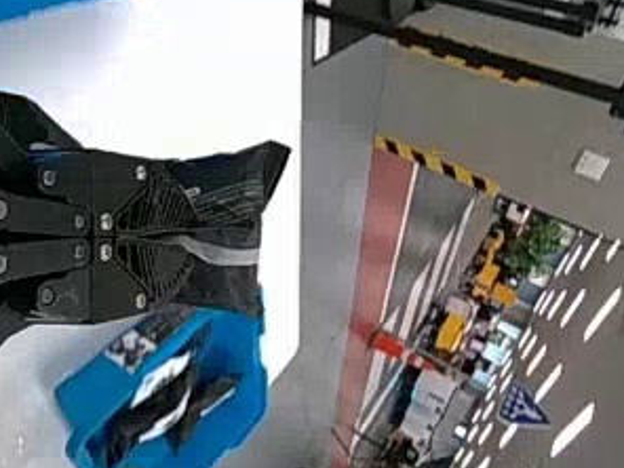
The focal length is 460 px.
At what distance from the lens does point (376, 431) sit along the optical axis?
741.7 centimetres

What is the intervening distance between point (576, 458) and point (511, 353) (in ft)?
13.998

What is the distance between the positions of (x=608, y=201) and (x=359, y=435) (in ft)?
17.172

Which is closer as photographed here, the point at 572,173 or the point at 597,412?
the point at 572,173

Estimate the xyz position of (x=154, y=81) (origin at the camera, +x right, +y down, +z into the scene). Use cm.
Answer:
(-12.8, -12.5, 38.1)

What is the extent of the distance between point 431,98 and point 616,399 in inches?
160.03

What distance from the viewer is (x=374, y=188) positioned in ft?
11.053

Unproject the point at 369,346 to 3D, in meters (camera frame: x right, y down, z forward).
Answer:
(0.674, 1.301, 5.220)

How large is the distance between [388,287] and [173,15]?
181.43 inches

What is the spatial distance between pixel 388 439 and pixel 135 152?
26.785 ft

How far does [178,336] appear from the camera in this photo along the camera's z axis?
450 mm

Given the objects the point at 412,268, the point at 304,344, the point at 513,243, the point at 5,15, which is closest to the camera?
the point at 5,15

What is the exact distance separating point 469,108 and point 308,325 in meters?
1.913

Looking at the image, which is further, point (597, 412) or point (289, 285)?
point (597, 412)

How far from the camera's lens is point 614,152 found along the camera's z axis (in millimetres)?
2013

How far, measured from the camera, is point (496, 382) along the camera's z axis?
841.2 cm

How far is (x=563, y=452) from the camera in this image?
4988mm

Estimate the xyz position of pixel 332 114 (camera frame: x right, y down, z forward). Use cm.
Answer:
(10.5, -60.8, 232.7)

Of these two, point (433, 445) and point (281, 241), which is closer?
point (281, 241)

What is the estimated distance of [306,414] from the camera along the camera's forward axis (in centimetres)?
433.3

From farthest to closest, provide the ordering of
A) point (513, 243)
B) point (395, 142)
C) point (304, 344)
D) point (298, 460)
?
point (513, 243) > point (298, 460) > point (304, 344) > point (395, 142)

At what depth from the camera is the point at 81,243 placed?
0.508ft

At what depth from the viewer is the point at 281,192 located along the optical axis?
2.009 feet
